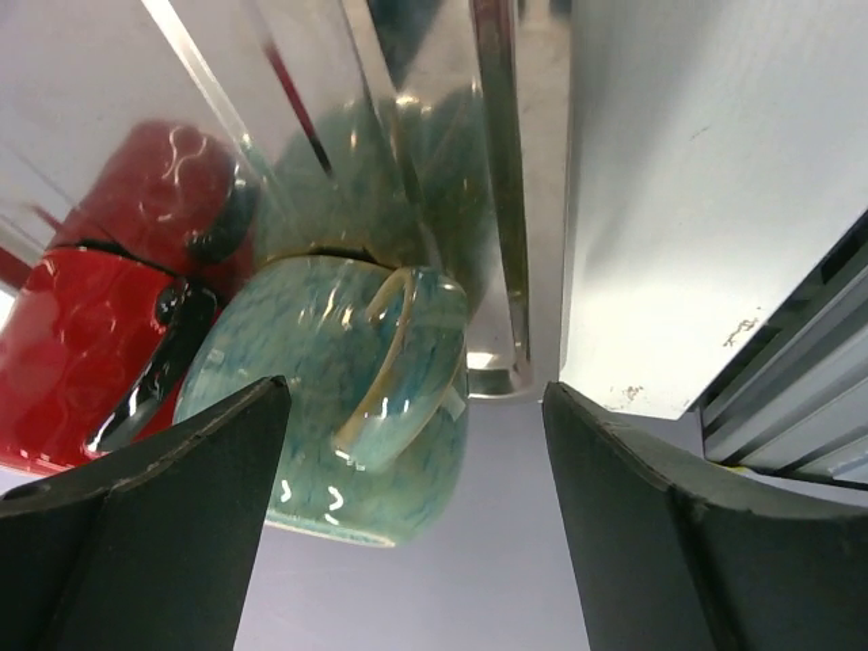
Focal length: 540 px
To be level with the mug at [362, 338], the gripper must still advance 2 cm.
